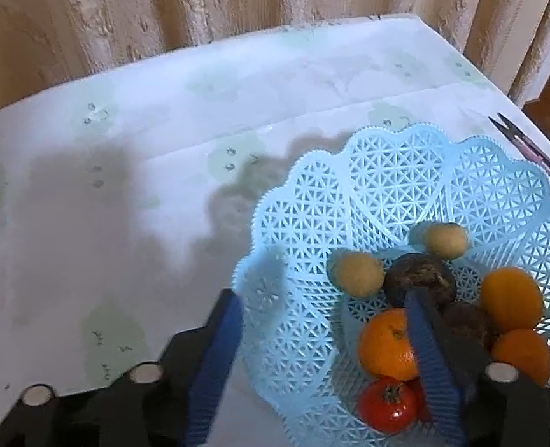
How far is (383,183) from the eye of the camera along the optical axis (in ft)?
0.787

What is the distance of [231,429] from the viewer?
0.620 ft

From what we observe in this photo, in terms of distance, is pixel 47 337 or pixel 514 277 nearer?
pixel 514 277

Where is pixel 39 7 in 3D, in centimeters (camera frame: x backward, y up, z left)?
(-42.0, 29.2, 34.7)

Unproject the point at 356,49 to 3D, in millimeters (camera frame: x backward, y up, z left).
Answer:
(-365, 177, -80)

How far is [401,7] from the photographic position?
1.994ft

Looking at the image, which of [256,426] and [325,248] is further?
[325,248]

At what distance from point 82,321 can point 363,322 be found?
17.3 centimetres

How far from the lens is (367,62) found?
1.165 feet

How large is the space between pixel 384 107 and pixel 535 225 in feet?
0.545

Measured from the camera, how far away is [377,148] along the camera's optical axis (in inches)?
9.08

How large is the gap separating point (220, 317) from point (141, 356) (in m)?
0.138

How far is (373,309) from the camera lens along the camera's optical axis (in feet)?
0.722

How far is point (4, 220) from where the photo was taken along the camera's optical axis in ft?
0.864

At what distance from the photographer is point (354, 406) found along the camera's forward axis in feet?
0.590

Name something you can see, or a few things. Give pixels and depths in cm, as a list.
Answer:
- orange (385,343): 17.9 cm
- red tomato (388,404): 16.1 cm
- light blue lattice basket (455,183): 23.7 cm

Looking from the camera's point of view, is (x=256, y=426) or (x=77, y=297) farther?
(x=77, y=297)

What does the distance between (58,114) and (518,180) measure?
379 mm
